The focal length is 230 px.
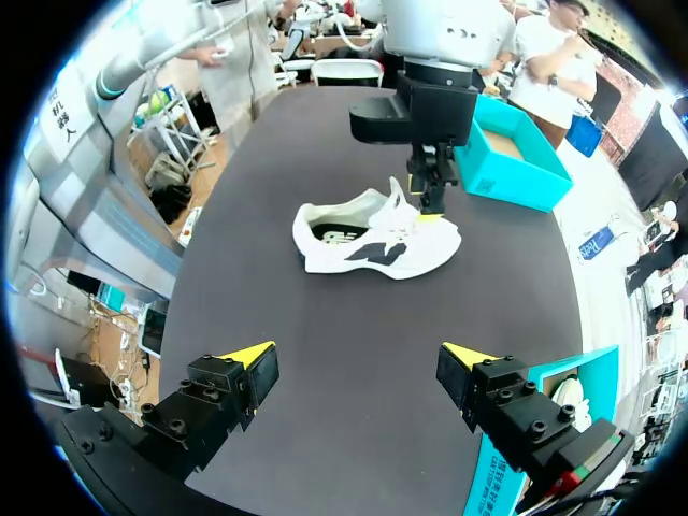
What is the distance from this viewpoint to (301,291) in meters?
0.382

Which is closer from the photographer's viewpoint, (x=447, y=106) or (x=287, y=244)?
(x=447, y=106)

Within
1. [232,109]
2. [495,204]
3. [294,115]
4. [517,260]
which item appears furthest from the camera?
[232,109]

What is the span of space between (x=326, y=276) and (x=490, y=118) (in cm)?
77.3

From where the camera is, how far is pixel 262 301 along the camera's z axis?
1.223 ft

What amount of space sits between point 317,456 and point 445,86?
49.7 cm

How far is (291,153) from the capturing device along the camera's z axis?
1.746 feet

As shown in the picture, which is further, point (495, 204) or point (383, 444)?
point (495, 204)

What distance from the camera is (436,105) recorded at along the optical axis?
0.146m

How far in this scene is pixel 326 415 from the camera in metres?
0.299

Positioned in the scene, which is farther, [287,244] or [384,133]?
[287,244]

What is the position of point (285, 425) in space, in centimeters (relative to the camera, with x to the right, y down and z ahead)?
(-12.0, 26.3, 28.7)

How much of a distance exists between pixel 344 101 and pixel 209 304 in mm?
770

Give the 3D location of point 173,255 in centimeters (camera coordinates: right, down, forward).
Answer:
(-67.4, -3.3, 61.9)

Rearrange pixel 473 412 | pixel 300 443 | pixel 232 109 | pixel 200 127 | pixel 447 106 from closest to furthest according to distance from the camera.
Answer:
pixel 473 412 → pixel 447 106 → pixel 300 443 → pixel 232 109 → pixel 200 127

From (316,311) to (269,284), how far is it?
4.02 inches

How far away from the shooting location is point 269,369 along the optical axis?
0.099 meters

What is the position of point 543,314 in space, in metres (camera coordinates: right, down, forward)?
(0.405, 0.110, 0.367)

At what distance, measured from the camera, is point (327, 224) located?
14.90 inches

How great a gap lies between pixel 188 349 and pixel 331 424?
302 mm

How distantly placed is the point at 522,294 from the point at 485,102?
0.626 m

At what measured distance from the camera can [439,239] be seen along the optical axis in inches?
14.25

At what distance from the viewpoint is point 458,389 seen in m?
0.083
